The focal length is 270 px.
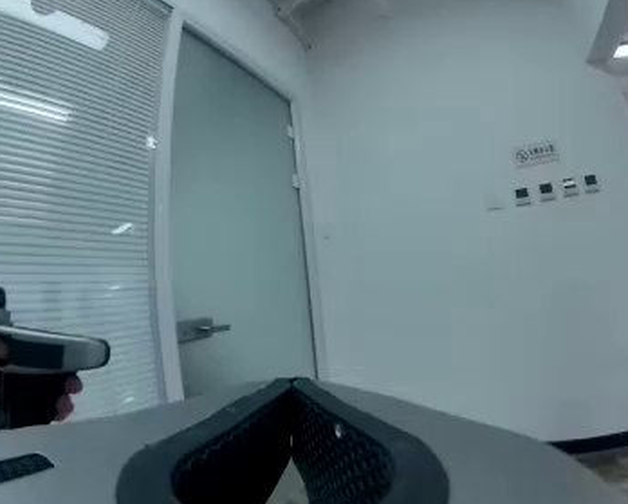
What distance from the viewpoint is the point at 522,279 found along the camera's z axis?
121.7cm

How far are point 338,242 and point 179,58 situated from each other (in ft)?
4.330

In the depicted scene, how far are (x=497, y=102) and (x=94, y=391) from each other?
2.139 metres

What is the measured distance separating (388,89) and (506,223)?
1070 millimetres

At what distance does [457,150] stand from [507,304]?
2.786 ft

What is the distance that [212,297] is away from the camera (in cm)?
97.8

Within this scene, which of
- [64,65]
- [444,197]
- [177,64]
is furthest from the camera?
[444,197]

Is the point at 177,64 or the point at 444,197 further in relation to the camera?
the point at 444,197

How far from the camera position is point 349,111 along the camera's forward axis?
1.722 metres

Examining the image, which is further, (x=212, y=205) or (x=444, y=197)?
(x=444, y=197)

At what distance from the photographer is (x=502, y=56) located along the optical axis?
1249 millimetres

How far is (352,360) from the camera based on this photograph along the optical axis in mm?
1621

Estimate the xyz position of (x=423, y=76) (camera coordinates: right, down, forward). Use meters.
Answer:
(0.699, -1.075, 1.485)

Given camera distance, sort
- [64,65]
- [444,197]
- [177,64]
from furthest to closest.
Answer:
[444,197] > [177,64] > [64,65]

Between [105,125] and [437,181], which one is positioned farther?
[437,181]

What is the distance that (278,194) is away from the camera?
4.743ft

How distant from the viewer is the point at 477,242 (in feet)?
4.387

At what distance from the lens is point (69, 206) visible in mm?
547

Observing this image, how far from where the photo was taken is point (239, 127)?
1235 mm

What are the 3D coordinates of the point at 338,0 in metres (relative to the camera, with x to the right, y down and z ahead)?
(0.259, -2.077, 1.795)

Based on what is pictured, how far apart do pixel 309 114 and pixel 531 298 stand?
5.797 ft

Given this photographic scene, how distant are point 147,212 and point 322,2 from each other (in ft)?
7.861

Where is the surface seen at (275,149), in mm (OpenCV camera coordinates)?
(-213, -586, 1478)
